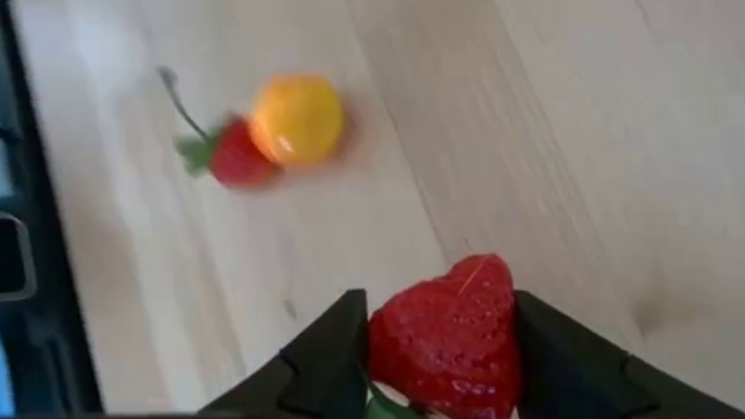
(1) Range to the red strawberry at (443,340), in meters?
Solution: 0.09m
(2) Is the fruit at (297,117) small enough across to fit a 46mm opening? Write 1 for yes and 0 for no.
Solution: 1
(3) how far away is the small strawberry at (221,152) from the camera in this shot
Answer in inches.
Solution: 7in
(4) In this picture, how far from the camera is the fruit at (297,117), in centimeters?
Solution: 16cm
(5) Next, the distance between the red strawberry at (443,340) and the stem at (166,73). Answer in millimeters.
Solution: 196mm
